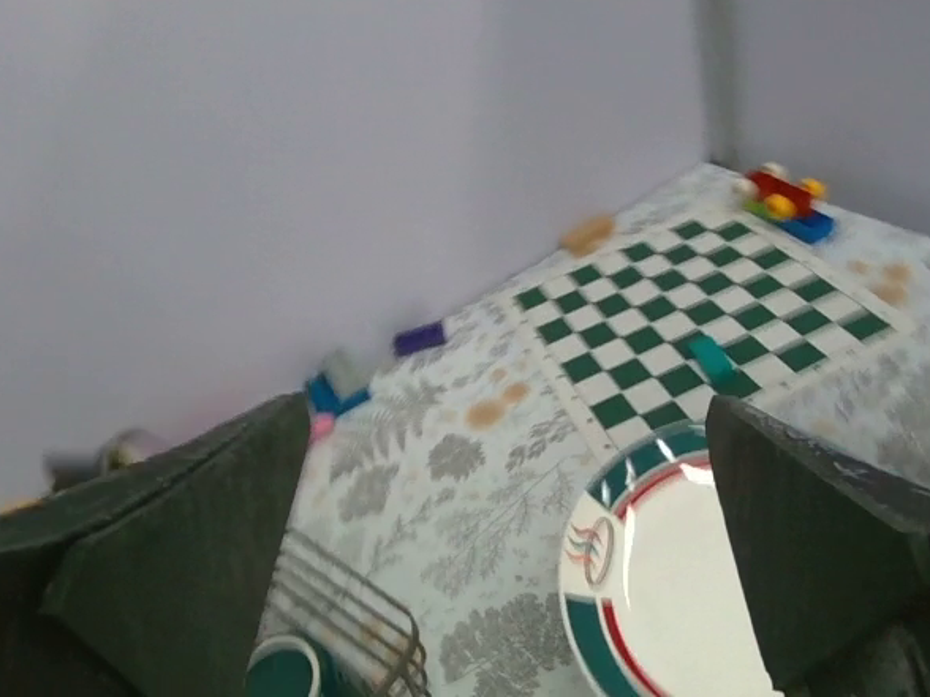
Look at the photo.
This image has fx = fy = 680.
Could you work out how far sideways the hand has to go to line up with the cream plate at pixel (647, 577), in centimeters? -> 7.8 to the right
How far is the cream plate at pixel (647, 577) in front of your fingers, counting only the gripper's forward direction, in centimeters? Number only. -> 5.6
